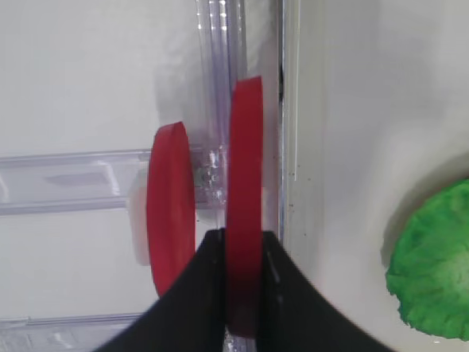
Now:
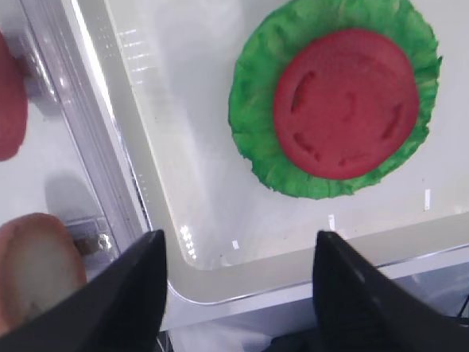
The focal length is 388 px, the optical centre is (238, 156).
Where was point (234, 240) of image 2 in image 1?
hidden
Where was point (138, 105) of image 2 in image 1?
[292, 223]
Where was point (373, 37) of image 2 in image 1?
out of view
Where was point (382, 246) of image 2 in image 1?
out of view
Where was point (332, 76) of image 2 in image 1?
out of view
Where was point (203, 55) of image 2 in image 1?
[369, 189]
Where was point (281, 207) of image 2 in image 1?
[400, 329]
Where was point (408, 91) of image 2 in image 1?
out of view
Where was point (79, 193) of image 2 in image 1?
hidden
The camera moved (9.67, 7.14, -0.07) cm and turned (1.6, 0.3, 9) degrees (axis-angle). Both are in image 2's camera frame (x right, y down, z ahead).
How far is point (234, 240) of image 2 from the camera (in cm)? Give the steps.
In image 1: hidden, so can't triangulate
Depth by eye ≈ 27.4 cm
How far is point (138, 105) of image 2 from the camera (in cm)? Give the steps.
In image 1: (292, 223)
Lens distortion: small
With the camera's turn undone = (292, 223) rotated by (-1.6, -0.3, -9) degrees = (301, 225)
Shift in x = 301 − 138 = 163 px
Pixels from centre = 301 − 238 = 63 px
Depth = (focal length × move right − pixels from centre × move ahead) / shift = (388 × 9.67 − 63 × (-0.07)) / 163 = (3751.96 − (-4.41)) / 163 = 3756.37 / 163 = 23.0 cm
